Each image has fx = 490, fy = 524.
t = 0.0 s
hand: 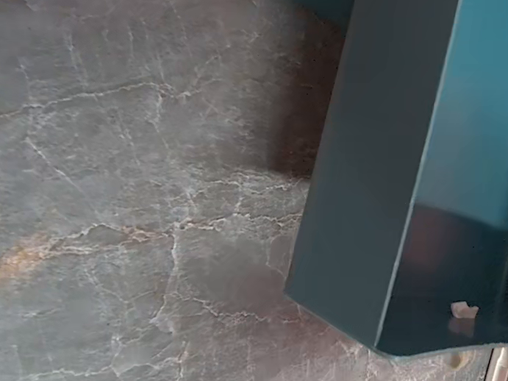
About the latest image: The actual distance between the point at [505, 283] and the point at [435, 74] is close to 20.3 cm.
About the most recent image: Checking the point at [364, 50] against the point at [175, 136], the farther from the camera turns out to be the point at [175, 136].
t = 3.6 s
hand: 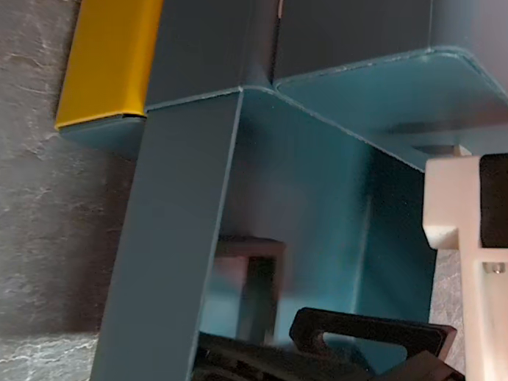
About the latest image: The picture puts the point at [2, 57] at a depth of 27.6 cm.
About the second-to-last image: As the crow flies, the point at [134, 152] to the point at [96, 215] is 3.0 cm.
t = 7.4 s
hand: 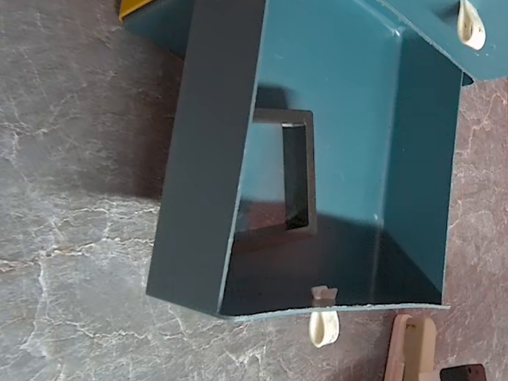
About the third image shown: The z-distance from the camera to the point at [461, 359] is 58.5 cm.
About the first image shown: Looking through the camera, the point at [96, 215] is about 24.2 cm away.
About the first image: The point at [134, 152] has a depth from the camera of 24.8 cm.
